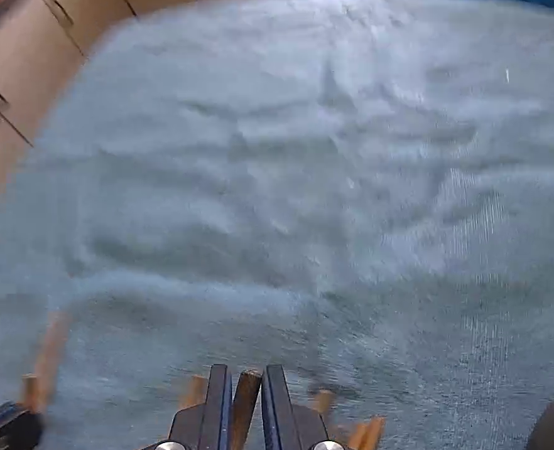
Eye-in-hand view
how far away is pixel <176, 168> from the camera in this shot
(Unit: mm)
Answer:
247
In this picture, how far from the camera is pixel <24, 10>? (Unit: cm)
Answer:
83.4
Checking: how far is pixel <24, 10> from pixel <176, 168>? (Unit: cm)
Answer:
108.3
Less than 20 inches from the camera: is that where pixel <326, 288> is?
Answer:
yes
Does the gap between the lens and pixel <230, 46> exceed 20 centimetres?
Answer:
yes
